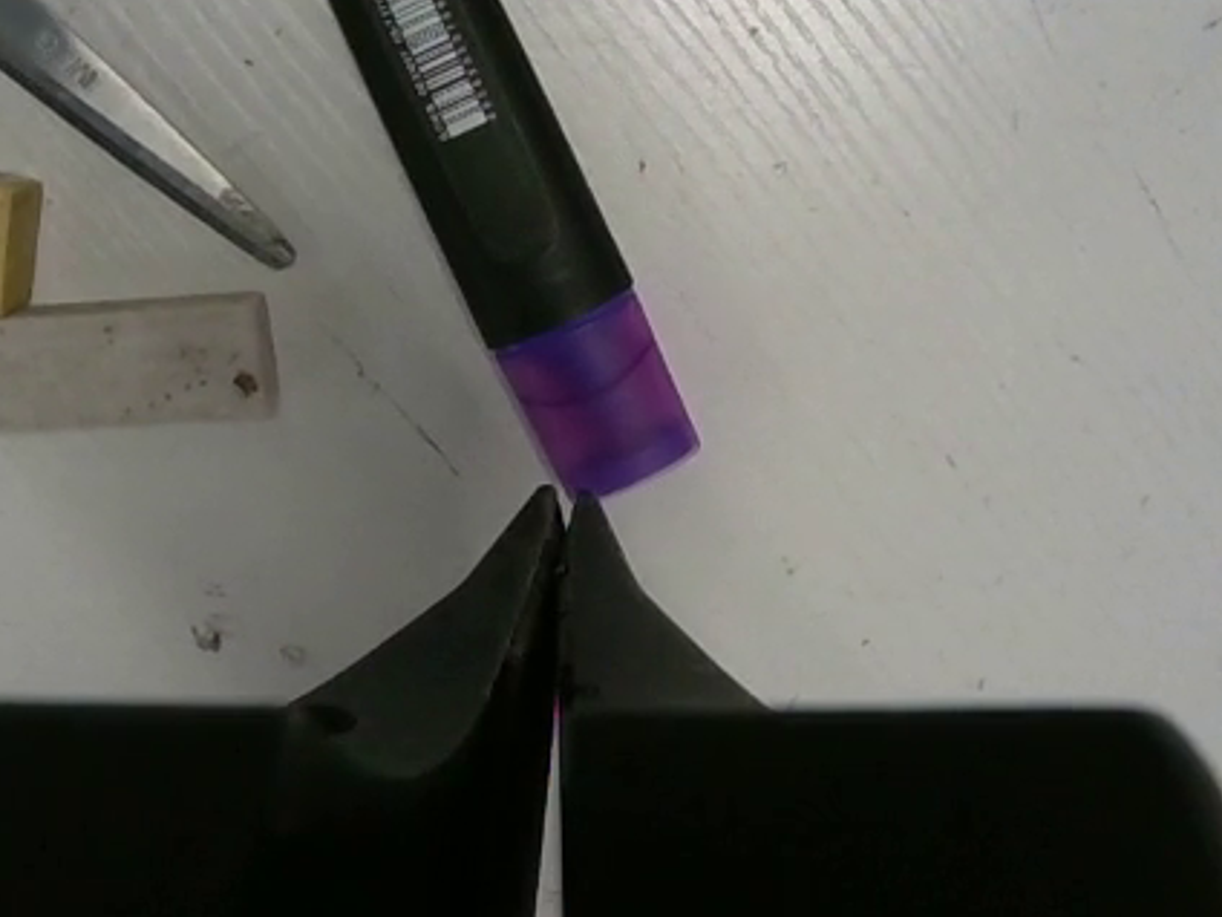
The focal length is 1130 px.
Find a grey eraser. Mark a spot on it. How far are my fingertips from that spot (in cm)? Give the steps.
Where the fingertips would meet: pixel (563, 515), depth ≈ 14.9 cm
Grey eraser: pixel (102, 364), depth ≈ 19.0 cm
Forward = object depth − fingertip depth = 19.0 − 14.9 = 4.1 cm
Right of the fingertips ≈ -8.0 cm
Down from the fingertips ≈ -2.1 cm
Distance = √(forward² + right² + down²) = √(4.1² + (-8.0)² + (-2.1)²) = 9.2 cm
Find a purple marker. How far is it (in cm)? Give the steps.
Position in the image: (491, 168)
Edge pixels: (432, 224), (575, 156)
Size in pixels = √((575 − 432)² + (224 − 156)²) = 158 px
Physical size ≈ 2.6 cm
Depth = focal length × physical size / size in pixels = 1130 × 2.6 / 158 = 18.6 cm
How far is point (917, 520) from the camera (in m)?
0.22
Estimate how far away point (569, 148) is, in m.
0.19
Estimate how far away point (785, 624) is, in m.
0.23
